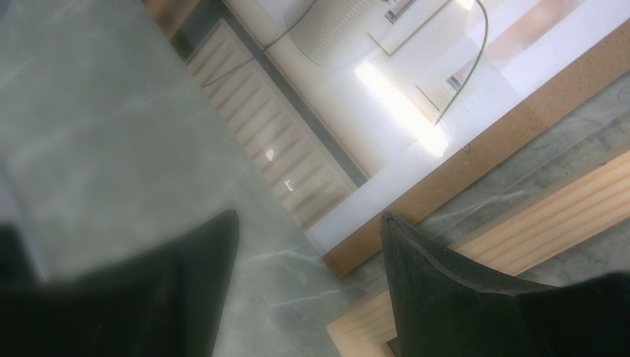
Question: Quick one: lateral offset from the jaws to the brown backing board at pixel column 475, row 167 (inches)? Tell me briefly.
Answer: 3.0 inches to the right, more or less.

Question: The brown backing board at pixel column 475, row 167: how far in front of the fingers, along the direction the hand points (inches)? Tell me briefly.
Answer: Around 0.7 inches forward.

